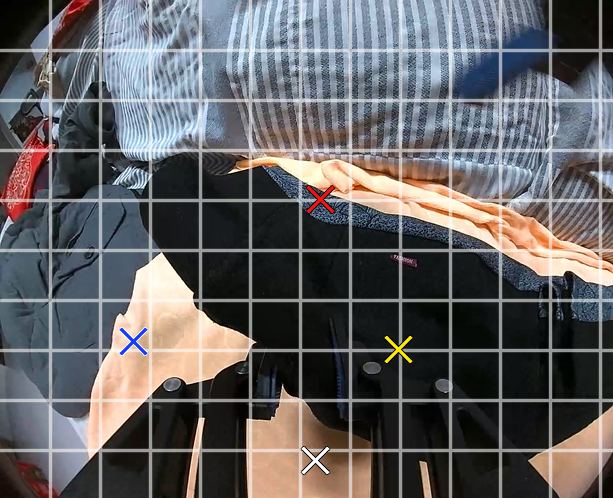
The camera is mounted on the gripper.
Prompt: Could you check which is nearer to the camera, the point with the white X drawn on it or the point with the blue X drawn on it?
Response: the point with the white X drawn on it

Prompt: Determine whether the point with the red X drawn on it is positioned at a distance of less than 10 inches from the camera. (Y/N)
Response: Y

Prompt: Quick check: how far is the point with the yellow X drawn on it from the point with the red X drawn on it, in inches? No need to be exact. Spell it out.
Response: six inches

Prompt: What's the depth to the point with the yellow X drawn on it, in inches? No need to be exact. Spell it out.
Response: six inches

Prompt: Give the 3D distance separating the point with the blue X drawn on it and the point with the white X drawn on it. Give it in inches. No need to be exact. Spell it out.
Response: seven inches

